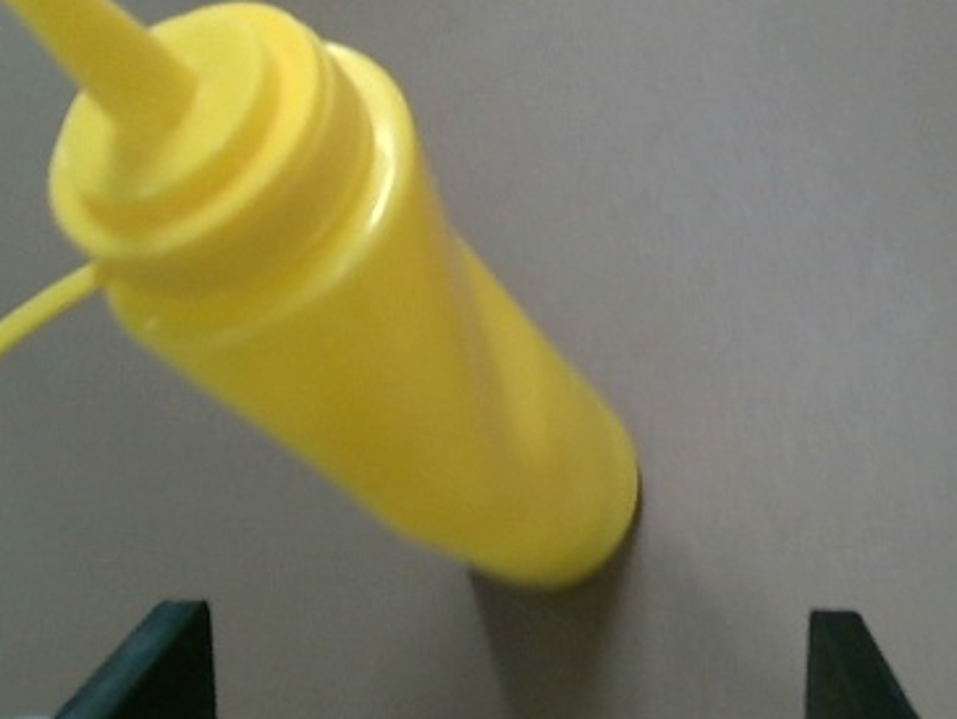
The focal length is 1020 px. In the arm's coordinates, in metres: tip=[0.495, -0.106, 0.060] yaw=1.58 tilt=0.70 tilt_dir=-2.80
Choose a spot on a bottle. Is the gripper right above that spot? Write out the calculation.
Bottle: pixel (245, 192)
Going straight down, the gripper lands at: (610, 684)
Gap right in the picture ≈ -0.002 m
Gap up in the picture ≈ 0.029 m
Picture right, in the arm's axes = (cos(yaw), sin(yaw)) = (cos(1.58), sin(1.58)) = (-0.009, 1.000)
Picture up, in the arm's axes = (-sin(yaw), cos(yaw)) = (-1.000, -0.009)
Move = gap right × picture right + gap up × picture up = -0.002 × (-0.009, 1.000) + 0.029 × (-1.000, -0.009) = (-0.029, -0.002) m
New position = tip + move = (0.495, -0.106) + (-0.029, -0.002) = (0.466, -0.108) m
Length of the move = √((-0.029)² + (-0.002)²) = 0.029 m
Lined up (within 0.02 m)? 0.029 ≥ 0.02, so no
